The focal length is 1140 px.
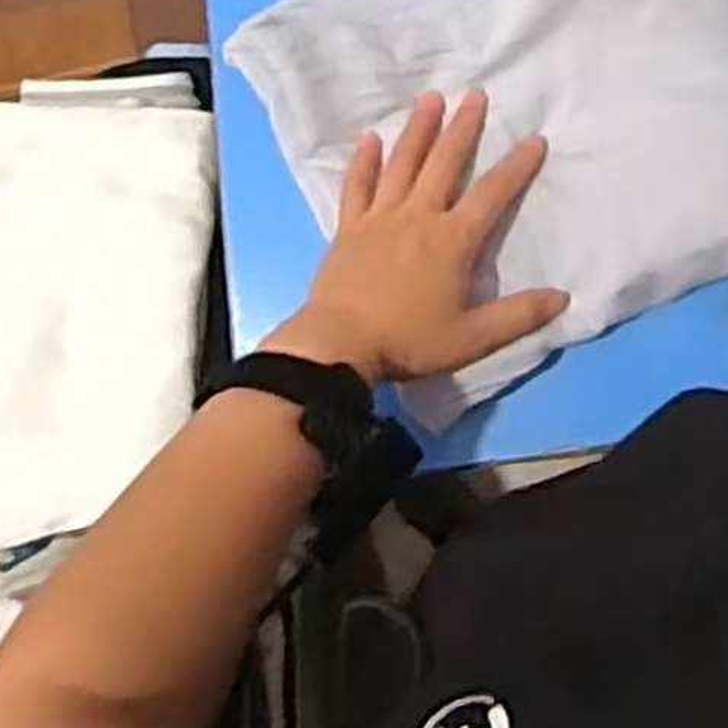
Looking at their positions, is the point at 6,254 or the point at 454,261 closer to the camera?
the point at 454,261

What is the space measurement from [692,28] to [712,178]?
0.076m

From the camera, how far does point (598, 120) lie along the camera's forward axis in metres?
0.547

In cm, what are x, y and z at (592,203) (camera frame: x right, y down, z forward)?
(11.2, -7.9, 54.7)

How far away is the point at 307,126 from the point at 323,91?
2.0 cm

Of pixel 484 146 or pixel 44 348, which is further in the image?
pixel 44 348

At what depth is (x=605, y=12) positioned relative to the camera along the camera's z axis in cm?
54.4

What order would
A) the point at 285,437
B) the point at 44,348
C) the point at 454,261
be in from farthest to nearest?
1. the point at 44,348
2. the point at 454,261
3. the point at 285,437

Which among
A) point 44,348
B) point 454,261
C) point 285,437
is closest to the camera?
point 285,437

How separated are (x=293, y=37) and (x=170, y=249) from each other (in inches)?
9.86

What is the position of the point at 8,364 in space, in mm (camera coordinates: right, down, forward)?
(-223, -4, 779)

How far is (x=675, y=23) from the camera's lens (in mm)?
538

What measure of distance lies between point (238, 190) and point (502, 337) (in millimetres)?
166

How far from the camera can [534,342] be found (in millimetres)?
547

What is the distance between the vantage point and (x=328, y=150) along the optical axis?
581 millimetres

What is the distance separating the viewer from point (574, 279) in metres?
0.551

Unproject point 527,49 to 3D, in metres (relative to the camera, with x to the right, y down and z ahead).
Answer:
(0.081, -0.159, 0.556)

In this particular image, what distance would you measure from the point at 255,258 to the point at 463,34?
6.23 inches

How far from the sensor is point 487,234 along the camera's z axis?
1.766 feet

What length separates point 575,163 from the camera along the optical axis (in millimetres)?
551

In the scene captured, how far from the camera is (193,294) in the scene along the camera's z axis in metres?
0.779

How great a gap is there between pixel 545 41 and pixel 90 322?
0.374 m
